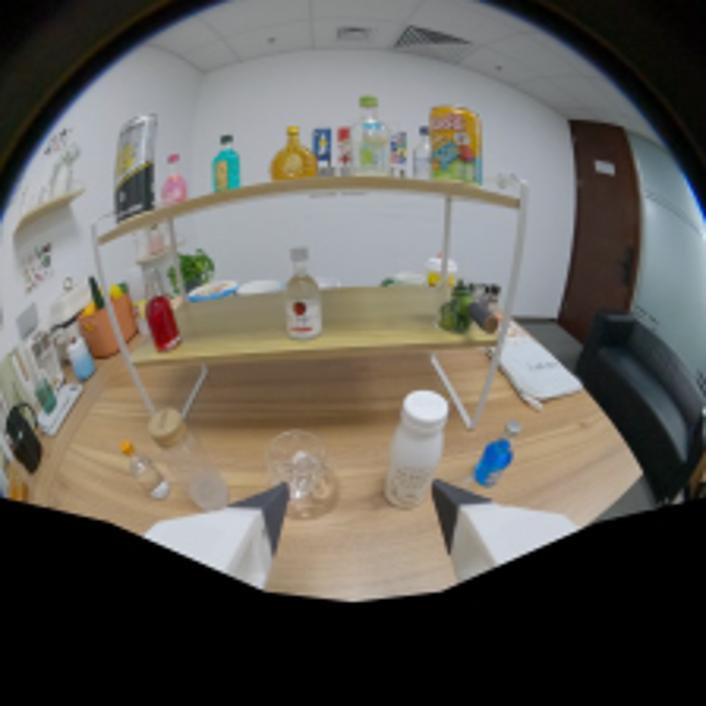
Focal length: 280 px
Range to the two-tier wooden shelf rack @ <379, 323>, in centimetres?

About 33.9 centimetres.

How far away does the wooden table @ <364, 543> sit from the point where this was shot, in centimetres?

About 25.0 centimetres.

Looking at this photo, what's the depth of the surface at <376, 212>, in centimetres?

About 186.3 centimetres.

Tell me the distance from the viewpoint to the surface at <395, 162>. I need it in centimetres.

About 165.3 centimetres.

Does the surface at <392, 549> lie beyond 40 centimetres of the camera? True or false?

False.

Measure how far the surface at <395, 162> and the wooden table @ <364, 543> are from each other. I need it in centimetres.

About 217.4 centimetres.

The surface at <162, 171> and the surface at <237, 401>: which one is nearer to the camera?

The surface at <237, 401>.

